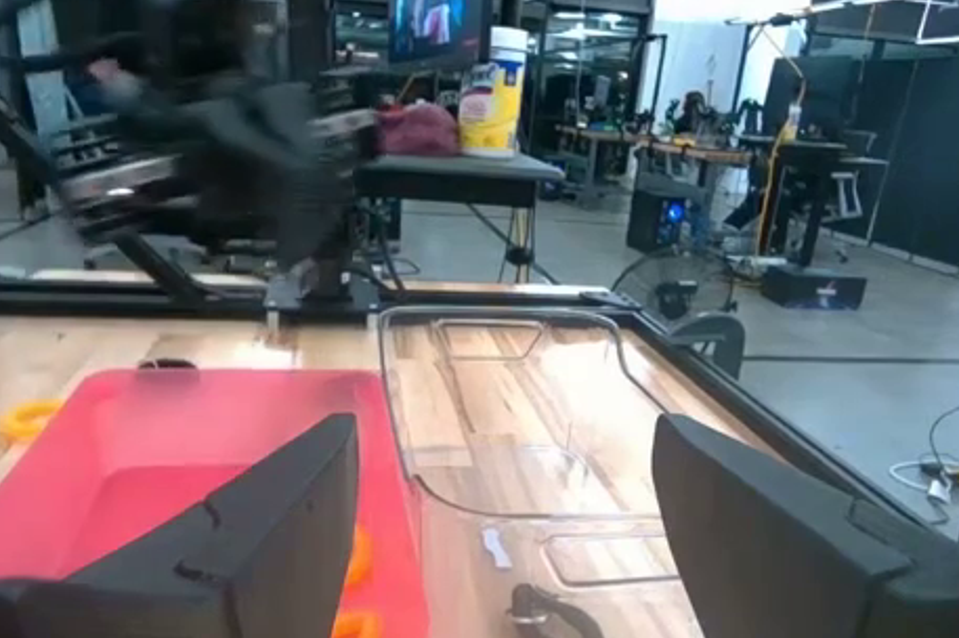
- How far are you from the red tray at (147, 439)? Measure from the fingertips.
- 39.6 centimetres
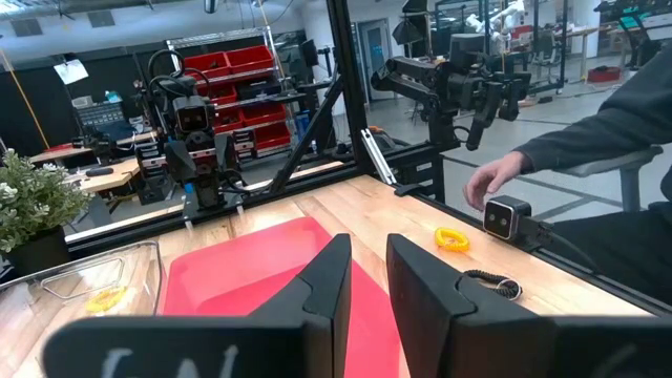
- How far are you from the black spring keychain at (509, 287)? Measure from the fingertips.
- 30.6 centimetres
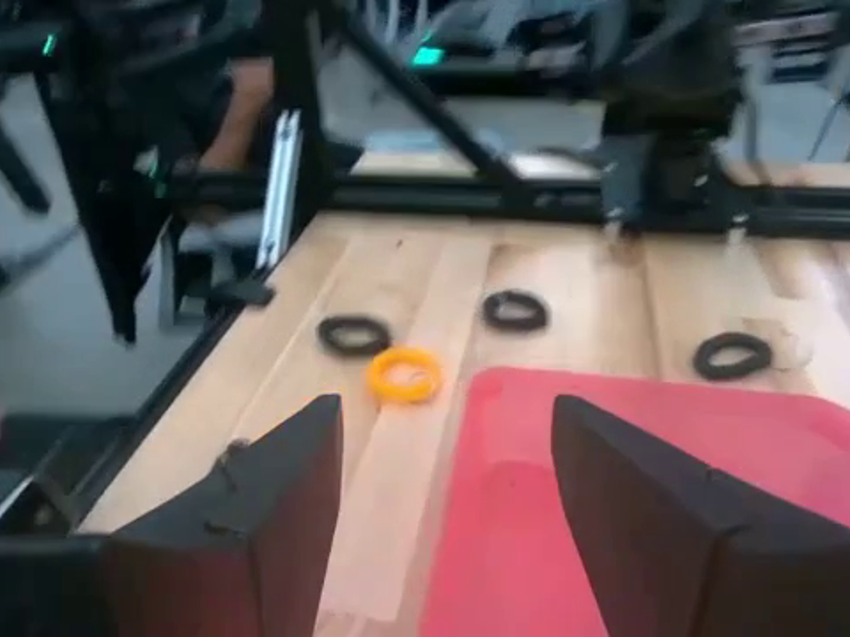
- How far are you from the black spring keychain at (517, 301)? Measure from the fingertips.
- 36.9 centimetres
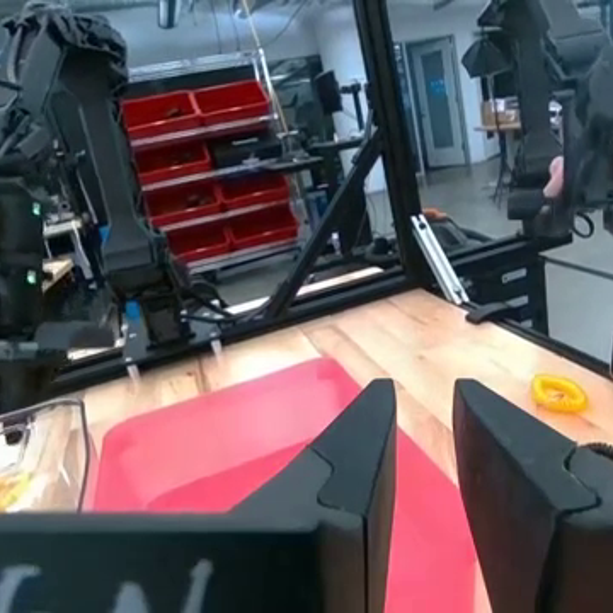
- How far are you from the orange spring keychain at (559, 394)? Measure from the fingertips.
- 39.9 centimetres
